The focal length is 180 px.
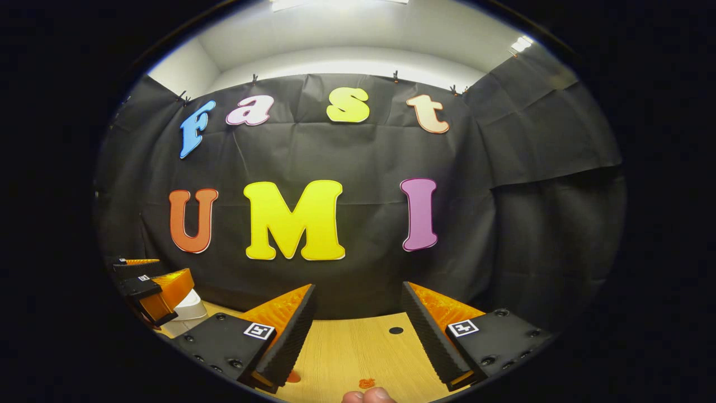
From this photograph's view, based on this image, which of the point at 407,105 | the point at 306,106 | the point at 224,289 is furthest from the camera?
the point at 407,105

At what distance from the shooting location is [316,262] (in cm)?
57.4

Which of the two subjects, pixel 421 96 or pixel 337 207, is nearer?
pixel 337 207

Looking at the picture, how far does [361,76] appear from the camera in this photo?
724 millimetres

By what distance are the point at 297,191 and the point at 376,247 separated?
348mm

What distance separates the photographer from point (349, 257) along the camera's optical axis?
0.59m

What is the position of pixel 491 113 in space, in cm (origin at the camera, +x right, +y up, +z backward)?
(76.1, 60.9, -66.9)

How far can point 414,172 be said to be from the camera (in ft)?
2.20

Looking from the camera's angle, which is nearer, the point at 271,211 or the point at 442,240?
the point at 271,211

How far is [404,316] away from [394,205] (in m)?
0.57

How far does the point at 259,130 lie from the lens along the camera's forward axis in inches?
22.72

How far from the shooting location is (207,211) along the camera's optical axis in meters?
0.50

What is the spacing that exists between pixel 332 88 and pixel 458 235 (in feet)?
3.15

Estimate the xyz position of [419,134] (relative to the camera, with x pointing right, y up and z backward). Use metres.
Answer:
(0.277, 0.373, -0.718)

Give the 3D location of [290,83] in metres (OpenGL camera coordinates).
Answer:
(-0.334, 0.691, -0.629)

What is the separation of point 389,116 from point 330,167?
40.5 centimetres

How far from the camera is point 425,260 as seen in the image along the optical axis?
0.65m

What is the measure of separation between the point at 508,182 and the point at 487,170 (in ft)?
0.47

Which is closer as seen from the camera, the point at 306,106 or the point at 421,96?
the point at 306,106

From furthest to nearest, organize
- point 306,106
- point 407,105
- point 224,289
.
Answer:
1. point 407,105
2. point 306,106
3. point 224,289

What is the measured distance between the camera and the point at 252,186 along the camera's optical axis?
555mm

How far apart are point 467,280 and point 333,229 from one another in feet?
2.18

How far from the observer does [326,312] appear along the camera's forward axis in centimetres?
59.7
